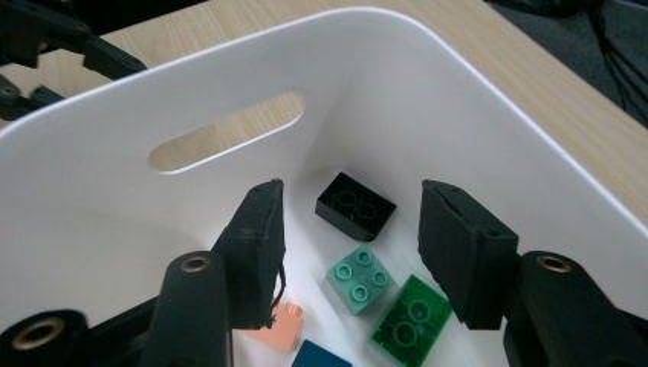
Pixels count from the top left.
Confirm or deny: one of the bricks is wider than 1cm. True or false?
true
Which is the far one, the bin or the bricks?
the bricks
